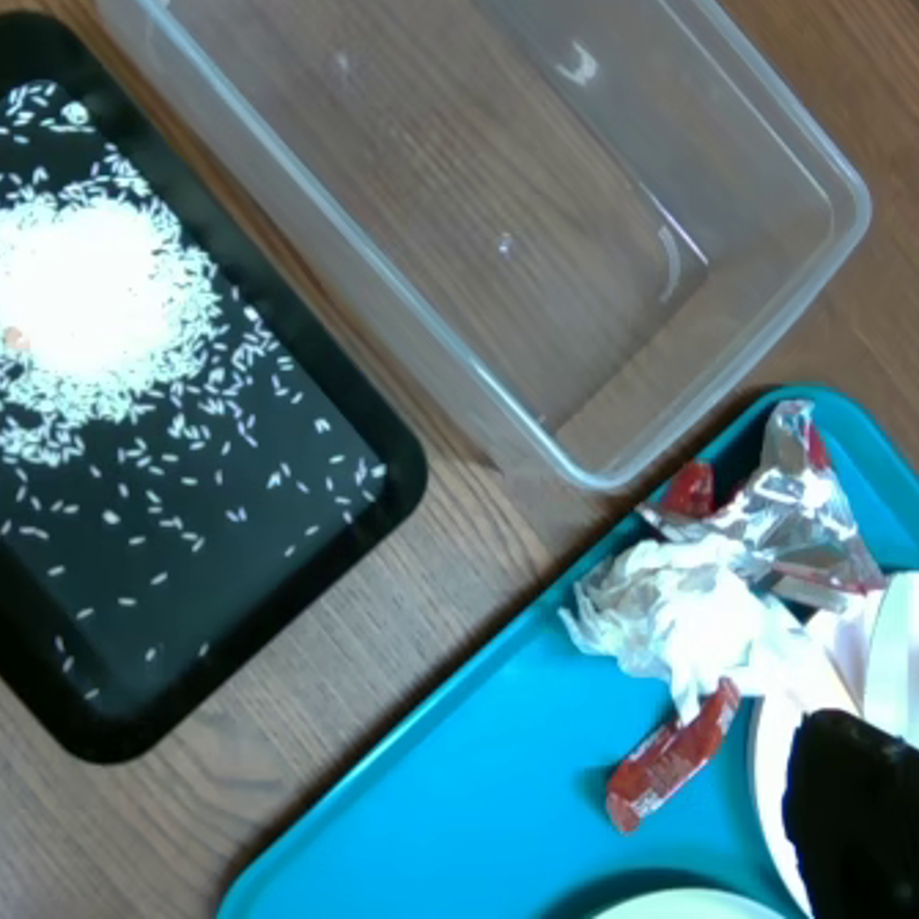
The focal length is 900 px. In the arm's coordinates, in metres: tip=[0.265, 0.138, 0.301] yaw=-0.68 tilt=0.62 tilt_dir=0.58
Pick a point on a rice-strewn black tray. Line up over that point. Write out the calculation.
Rice-strewn black tray: at (124, 544)
Where the gripper would land: (213, 590)
Gap right in the picture: about -0.039 m
Gap up in the picture: about 0.020 m
Picture right, in the arm's axes = (cos(yaw), sin(yaw)) = (cos(-0.68), sin(-0.68)) = (0.778, -0.629)
Picture up, in the arm's axes = (-sin(yaw), cos(yaw)) = (0.629, 0.778)
Move = gap right * picture right + gap up * picture up = -0.039 * (0.778, -0.629) + 0.020 * (0.629, 0.778) = (-0.018, 0.040) m
New position = tip + move = (0.265, 0.138) + (-0.018, 0.040) = (0.247, 0.178) m
Length of the move = sqrt((-0.018)^2 + 0.040^2) = 0.044 m
Lined up before moving (within 0.02 m)? 0.044 >= 0.02, so no
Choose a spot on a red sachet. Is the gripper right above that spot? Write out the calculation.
Red sachet: at (678, 750)
Where the gripper would land: (213, 590)
Gap right in the picture: about 0.212 m
Gap up in the picture: about -0.071 m
Picture right, in the arm's axes = (cos(yaw), sin(yaw)) = (cos(-0.68), sin(-0.68)) = (0.778, -0.629)
Picture up, in the arm's axes = (-sin(yaw), cos(yaw)) = (0.629, 0.778)
Move = gap right * picture right + gap up * picture up = 0.212 * (0.778, -0.629) + (-0.071) * (0.629, 0.778) = (0.120, -0.189) m
New position = tip + move = (0.265, 0.138) + (0.120, -0.189) = (0.385, -0.051) m
Length of the move = sqrt(0.120^2 + (-0.189)^2) = 0.224 m
Lined up (within 0.02 m)? 0.224 >= 0.02, so no
